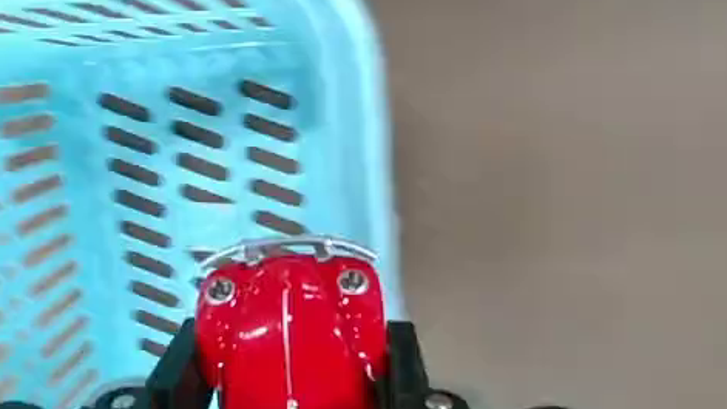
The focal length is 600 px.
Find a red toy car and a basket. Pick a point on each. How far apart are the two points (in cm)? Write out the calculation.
Red toy car: at (290, 317), depth ≈ 13.3 cm
Basket: at (77, 111), depth ≈ 38.9 cm
Difference across the image ≈ 16.9 cm
Depth difference = 38.9 − 13.3 = 25.6 cm
Total distance = √(difference across the image² + depth difference²) = √(16.9² + 25.6²) = 30.7 cm
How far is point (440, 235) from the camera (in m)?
0.395
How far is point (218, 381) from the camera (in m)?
0.133
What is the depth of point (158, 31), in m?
0.331
